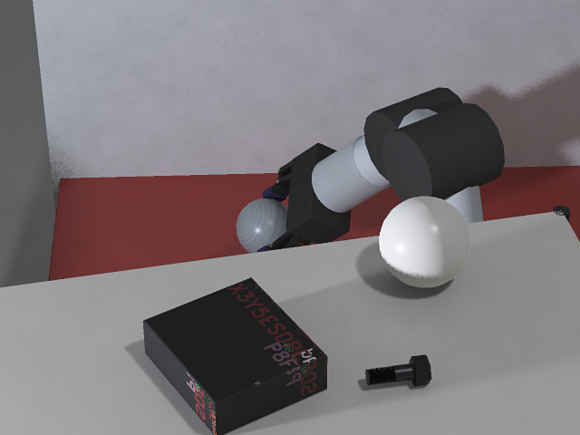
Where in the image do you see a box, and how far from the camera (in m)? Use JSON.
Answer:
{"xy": [235, 356], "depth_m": 0.957}

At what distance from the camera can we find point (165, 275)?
3.471ft

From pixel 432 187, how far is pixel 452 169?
25 millimetres

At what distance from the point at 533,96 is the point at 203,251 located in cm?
46.5

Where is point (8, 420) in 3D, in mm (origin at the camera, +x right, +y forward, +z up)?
(-160, 954, -116)

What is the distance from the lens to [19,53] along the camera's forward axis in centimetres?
384.8

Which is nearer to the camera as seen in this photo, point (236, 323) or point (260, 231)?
point (236, 323)

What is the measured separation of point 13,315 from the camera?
1.027m

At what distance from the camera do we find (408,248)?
101.3cm

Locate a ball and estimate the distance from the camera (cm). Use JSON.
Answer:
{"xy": [261, 224], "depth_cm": 185.3}

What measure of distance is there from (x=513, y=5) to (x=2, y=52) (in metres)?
2.032

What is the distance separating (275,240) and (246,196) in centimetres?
29.8

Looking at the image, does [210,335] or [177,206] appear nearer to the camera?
[210,335]

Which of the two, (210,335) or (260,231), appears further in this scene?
(260,231)

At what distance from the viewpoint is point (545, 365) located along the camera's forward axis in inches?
39.01

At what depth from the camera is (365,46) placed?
207.7 centimetres

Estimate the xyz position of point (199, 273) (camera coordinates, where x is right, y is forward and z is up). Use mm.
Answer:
(-57, 1059, -35)

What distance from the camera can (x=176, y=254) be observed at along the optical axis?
2054mm

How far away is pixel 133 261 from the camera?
2.043 m
